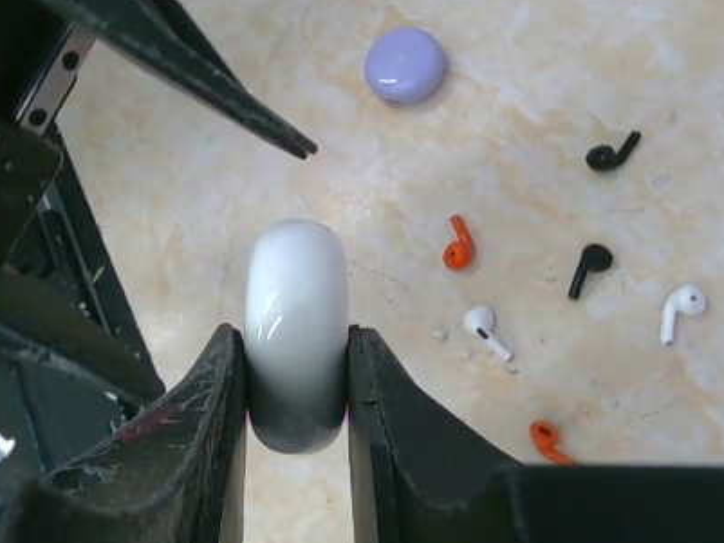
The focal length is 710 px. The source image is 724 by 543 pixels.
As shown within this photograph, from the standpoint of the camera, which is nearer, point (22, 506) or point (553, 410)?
point (22, 506)

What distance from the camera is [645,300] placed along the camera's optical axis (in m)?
0.38

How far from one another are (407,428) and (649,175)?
1.124ft

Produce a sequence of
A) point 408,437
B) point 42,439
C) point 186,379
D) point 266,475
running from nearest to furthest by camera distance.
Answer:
point 408,437, point 186,379, point 266,475, point 42,439

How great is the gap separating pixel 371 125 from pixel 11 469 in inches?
12.48

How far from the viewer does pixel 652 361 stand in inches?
14.48

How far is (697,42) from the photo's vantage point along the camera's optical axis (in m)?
0.40

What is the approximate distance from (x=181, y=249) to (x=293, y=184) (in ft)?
0.28

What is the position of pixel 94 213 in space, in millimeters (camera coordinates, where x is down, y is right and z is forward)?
(-41, -187, 485)

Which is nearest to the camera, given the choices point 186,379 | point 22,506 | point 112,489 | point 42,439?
point 22,506

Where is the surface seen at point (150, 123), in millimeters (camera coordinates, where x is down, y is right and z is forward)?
(-105, -150, 491)

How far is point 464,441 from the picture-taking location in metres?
0.09

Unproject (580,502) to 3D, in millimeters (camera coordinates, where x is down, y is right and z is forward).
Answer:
(12, 11, 37)

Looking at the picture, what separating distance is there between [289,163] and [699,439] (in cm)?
27.8

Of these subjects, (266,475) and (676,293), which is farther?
(266,475)

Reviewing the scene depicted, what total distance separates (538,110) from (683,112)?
0.08 metres

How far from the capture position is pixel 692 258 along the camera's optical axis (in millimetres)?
375

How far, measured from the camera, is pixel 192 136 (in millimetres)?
479

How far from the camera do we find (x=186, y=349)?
1.440 ft

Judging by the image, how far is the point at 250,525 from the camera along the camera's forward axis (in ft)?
1.31

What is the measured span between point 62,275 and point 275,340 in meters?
0.40

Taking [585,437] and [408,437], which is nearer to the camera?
[408,437]

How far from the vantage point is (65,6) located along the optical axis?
15.3 cm
